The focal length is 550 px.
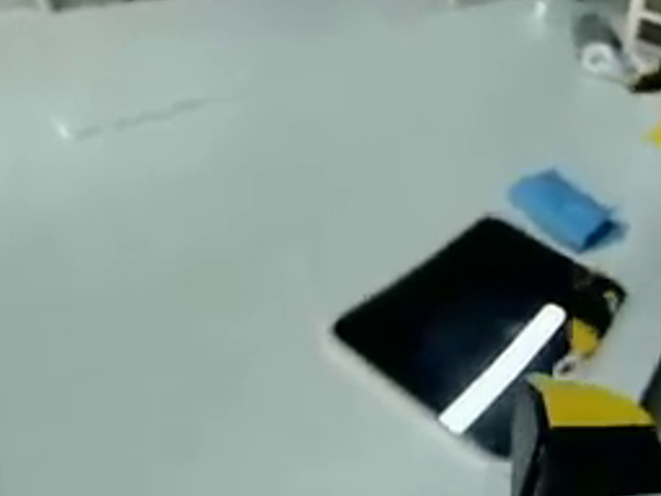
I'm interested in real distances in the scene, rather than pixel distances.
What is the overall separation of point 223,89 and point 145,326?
0.45 meters

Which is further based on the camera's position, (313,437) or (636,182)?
(636,182)

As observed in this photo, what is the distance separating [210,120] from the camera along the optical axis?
627 millimetres

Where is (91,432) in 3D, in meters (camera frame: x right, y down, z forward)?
(-0.129, 0.112, 0.284)

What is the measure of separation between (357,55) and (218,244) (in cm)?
57.3

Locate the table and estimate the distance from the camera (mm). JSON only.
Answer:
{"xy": [112, 262], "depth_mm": 405}

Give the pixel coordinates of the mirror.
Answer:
(481, 321)

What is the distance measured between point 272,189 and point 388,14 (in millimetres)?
825

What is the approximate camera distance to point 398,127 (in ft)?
2.17

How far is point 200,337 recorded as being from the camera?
0.36 m

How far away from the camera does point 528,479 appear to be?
0.308 feet

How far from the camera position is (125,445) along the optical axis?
282 mm

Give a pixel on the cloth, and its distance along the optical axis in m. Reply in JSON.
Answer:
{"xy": [564, 205], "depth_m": 0.522}

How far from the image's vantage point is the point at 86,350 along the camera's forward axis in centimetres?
33.0

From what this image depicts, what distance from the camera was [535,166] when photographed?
622 millimetres

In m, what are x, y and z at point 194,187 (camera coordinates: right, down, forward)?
(-0.128, -0.057, 0.508)

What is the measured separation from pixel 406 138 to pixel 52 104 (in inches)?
17.70

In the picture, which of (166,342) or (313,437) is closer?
(313,437)

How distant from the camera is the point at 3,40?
32.67 inches

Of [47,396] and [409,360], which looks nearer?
[47,396]
